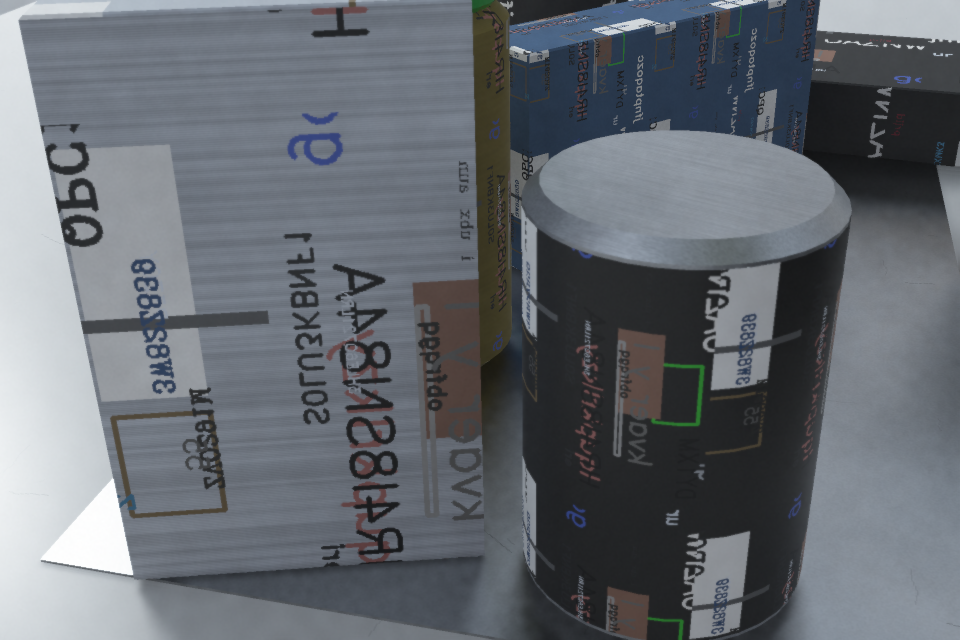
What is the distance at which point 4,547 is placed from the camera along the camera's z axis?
1.082ft

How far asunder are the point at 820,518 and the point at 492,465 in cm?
9.7

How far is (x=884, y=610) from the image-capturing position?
0.981 ft

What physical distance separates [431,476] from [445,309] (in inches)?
1.94

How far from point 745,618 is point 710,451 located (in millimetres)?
54

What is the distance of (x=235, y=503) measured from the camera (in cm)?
30.5

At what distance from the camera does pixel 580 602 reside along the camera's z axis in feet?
0.948

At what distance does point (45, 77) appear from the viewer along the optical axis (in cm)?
24.9

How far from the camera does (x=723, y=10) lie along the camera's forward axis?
1.570 feet

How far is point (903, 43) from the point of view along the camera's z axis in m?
0.627

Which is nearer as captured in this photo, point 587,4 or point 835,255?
point 835,255

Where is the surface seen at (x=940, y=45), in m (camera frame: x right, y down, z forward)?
(0.244, -0.145, 0.622)

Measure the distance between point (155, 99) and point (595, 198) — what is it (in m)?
0.098

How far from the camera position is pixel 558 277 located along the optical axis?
0.832 feet

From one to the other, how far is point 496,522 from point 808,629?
89 mm

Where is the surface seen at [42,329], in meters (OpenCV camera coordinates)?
(-0.165, 0.004, 0.442)

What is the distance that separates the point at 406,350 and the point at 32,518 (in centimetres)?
13.4

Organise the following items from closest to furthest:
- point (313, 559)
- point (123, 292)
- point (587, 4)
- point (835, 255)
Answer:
point (835, 255)
point (123, 292)
point (313, 559)
point (587, 4)

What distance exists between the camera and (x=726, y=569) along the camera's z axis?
0.275m

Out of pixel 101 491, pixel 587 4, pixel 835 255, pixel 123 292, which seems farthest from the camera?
pixel 587 4

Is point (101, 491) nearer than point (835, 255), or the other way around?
point (835, 255)

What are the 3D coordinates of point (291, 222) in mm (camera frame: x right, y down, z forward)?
(-43, -22, 269)
